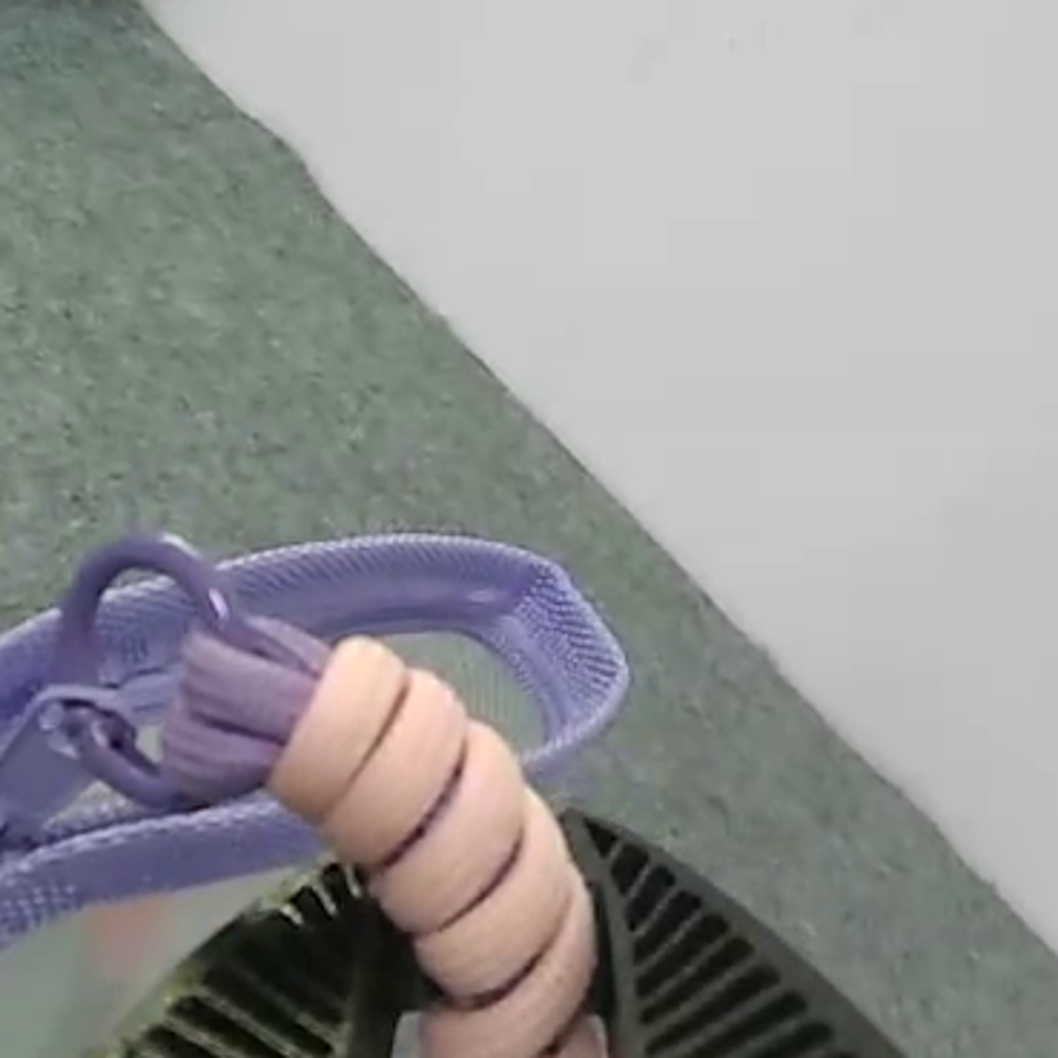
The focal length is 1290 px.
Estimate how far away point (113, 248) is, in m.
0.506
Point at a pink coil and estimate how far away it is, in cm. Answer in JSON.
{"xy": [388, 752], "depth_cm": 10.1}
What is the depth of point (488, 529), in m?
0.538
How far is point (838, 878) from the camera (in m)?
0.535
